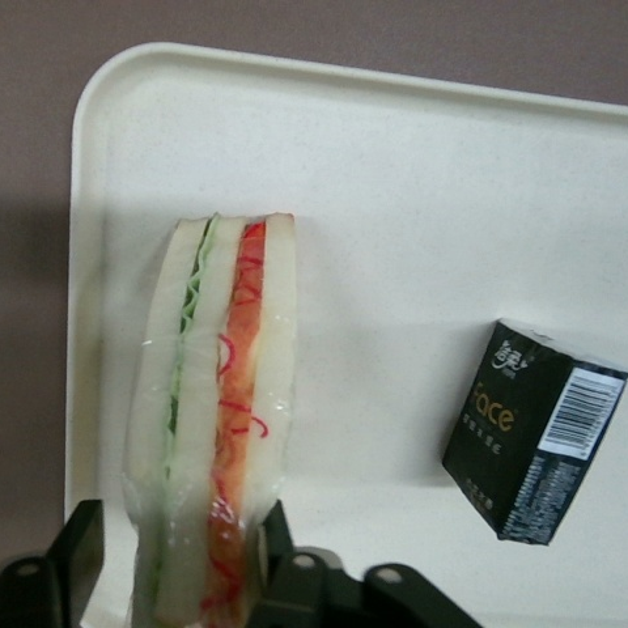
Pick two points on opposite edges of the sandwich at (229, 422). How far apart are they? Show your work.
Real span ≈ 4.4 cm
Edge pixels: (130, 413), (288, 428)
Apparent span = √((288 - 130)² + (428 - 413)²) = 159 px
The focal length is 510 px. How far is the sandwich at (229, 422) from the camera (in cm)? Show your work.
Distance from the camera = focal length × real span / apparent span = 510 × 4.4 / 159 = 14.1 cm
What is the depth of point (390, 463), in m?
0.233
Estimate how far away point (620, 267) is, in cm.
21.5
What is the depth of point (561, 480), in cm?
17.9
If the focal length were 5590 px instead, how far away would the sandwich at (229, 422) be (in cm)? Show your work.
Distance from the camera = focal length × real span / apparent span = 5590 × 4.4 / 159 = 154.7 cm
